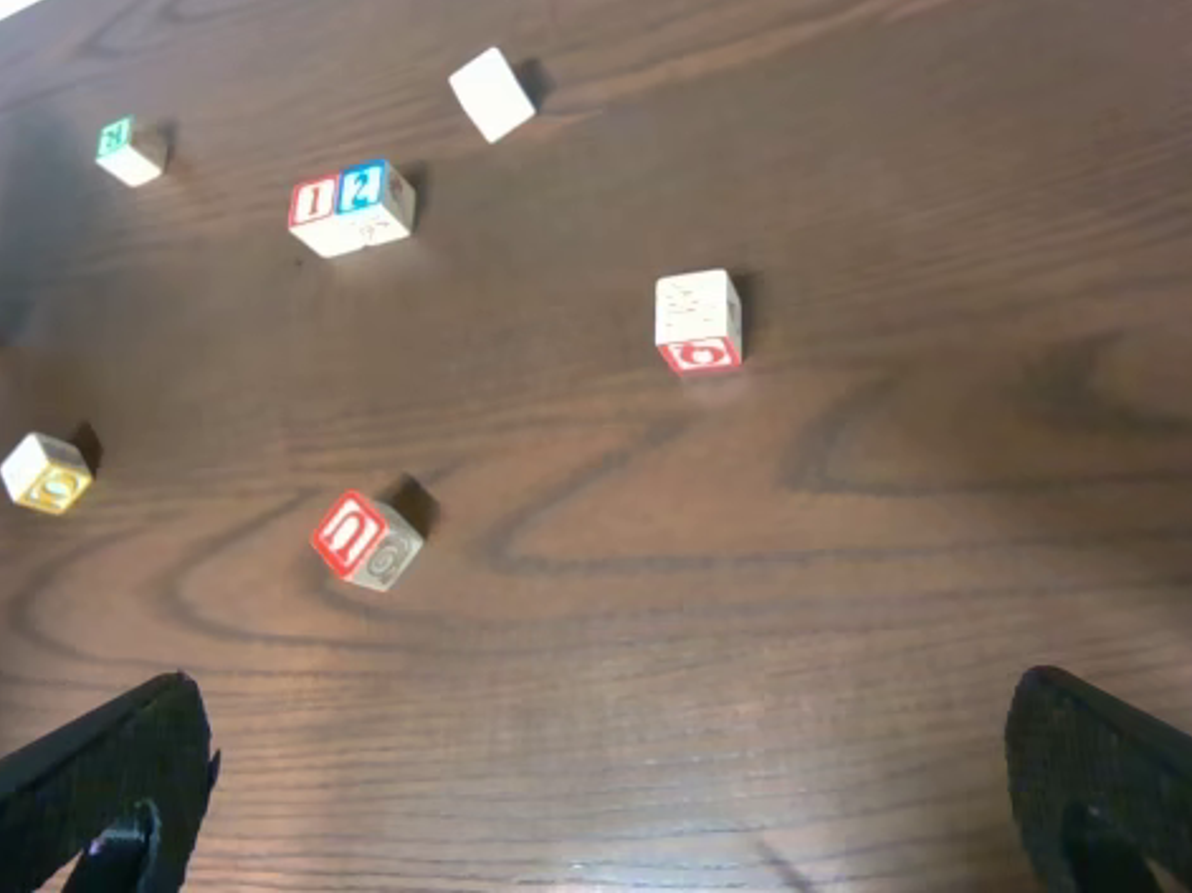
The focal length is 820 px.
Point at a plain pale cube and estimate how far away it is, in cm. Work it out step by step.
Pixel: (492, 97)
Edges: (471, 64), (513, 127)
Span in pixels = √((513 - 471)² + (127 - 64)²) = 76 px
Real span ≈ 3.8 cm
Distance from the camera = focal length × real span / span in pixels = 820 × 3.8 / 76 = 41.0 cm
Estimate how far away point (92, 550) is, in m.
0.455
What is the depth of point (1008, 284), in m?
0.317
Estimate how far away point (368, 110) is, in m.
0.496
